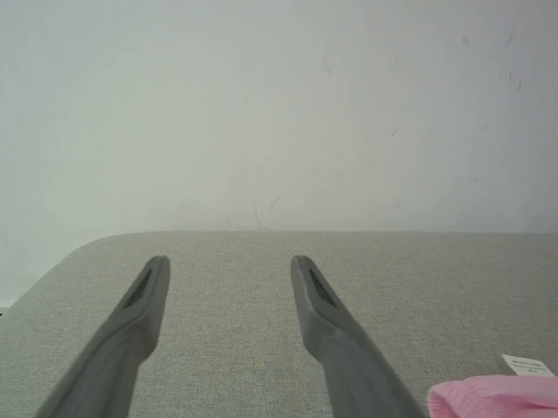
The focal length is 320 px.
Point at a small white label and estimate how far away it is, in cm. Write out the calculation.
Location: (526, 366)
Endpoints: (507, 364), (551, 371)
Size in pixels = √((551 − 507)² + (371 − 364)²) = 45 px
Actual size ≈ 3.0 cm
Depth = focal length × actual size / size in pixels = 320 × 3.0 / 45 = 21.3 cm
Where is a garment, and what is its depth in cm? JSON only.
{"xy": [504, 416], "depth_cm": 17.1}
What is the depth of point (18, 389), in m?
0.254
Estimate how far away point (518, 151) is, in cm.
51.0
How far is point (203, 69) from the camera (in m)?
0.517
